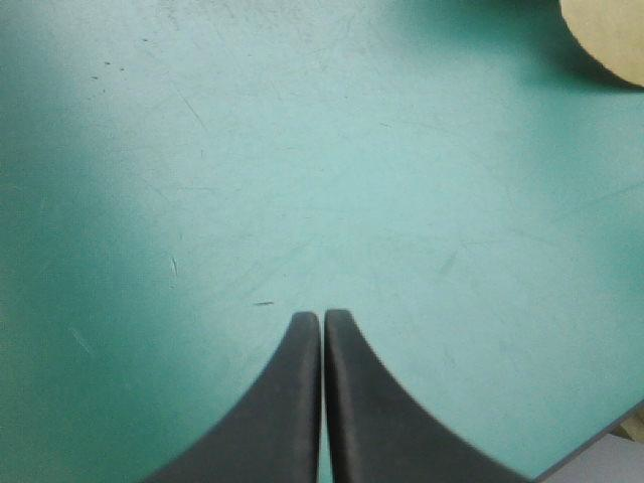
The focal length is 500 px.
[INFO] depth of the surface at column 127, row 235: 26 cm
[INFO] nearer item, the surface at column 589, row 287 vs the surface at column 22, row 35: The surface at column 589, row 287
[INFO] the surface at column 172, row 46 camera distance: 32 cm
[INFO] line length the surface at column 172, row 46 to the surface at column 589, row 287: 28 cm
